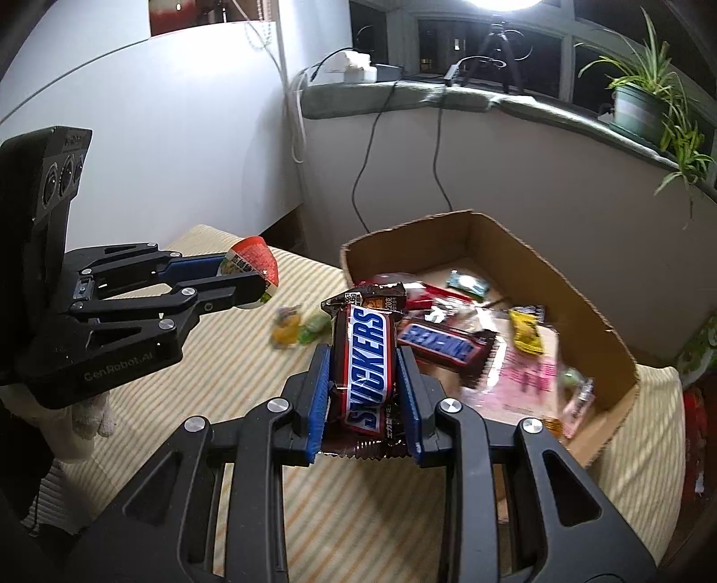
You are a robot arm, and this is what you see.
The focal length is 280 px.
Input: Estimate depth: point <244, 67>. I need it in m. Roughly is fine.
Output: Maybe 0.40 m.
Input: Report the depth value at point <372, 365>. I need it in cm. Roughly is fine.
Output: 10 cm or so.
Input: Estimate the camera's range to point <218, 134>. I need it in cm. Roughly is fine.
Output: Roughly 43 cm from the viewpoint.
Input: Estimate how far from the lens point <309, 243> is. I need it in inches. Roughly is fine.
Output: Maybe 32 in.
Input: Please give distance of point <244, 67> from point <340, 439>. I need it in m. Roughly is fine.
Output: Roughly 0.63 m in a straight line.
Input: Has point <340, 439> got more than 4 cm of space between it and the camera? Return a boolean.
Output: True
